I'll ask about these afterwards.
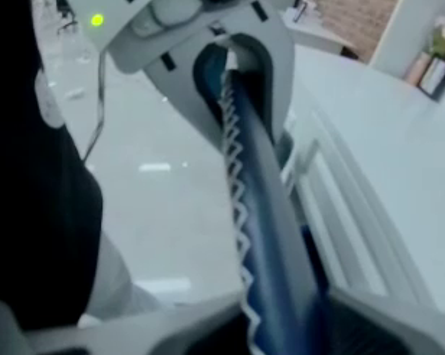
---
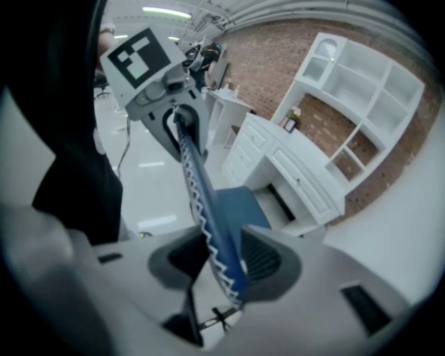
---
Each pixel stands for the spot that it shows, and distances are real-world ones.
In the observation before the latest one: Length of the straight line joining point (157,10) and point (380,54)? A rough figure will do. Approx. 81 centimeters.
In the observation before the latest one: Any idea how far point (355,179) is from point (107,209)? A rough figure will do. Approx. 114 centimeters.
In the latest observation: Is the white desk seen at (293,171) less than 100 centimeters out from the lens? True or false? True.
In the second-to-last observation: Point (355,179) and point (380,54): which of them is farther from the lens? Point (380,54).
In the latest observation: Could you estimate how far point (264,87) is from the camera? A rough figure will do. Approx. 131 centimeters.
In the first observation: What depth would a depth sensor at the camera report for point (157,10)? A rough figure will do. Approx. 11 centimeters.
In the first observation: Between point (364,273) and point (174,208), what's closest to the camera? Point (364,273).
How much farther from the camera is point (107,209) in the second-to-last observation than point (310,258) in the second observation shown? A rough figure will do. 105 centimeters.
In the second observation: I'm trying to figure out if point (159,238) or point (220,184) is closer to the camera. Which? Point (159,238).
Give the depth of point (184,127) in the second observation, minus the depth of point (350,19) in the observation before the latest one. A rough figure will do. -95 centimeters.
